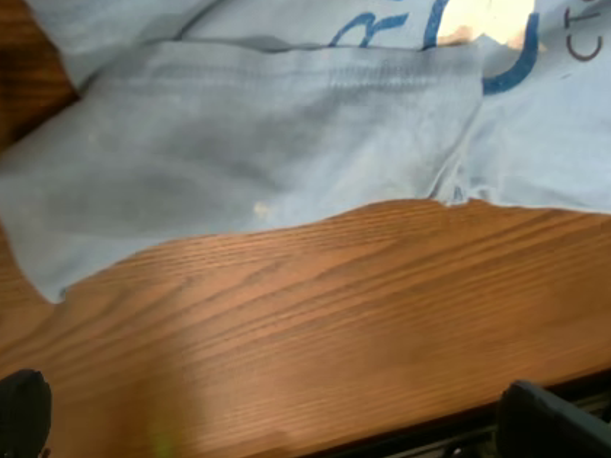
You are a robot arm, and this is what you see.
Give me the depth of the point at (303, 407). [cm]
33.7
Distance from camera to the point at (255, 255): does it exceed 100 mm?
yes
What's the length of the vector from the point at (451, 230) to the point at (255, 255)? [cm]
11.8
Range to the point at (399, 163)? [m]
0.234
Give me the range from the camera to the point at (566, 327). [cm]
38.7
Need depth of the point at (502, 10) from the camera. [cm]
20.9
